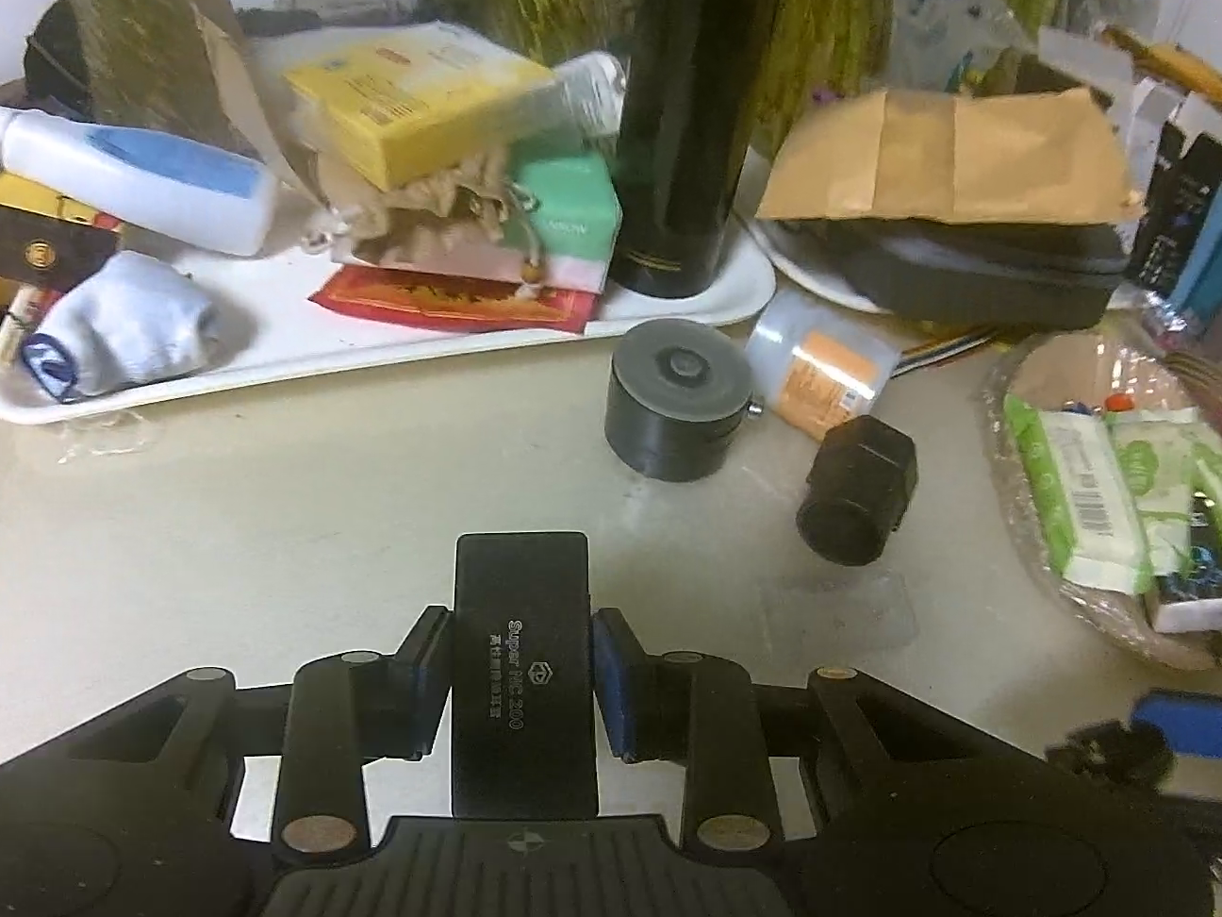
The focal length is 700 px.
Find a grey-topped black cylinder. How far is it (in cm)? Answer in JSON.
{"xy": [677, 399], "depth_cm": 26.4}
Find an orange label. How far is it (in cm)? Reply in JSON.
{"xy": [818, 375], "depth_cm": 27.3}
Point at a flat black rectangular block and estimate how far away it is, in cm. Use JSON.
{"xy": [523, 668], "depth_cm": 13.4}
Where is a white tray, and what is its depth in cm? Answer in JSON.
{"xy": [361, 338], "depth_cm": 32.6}
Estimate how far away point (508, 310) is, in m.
0.328
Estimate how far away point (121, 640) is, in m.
0.229
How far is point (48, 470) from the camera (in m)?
0.276
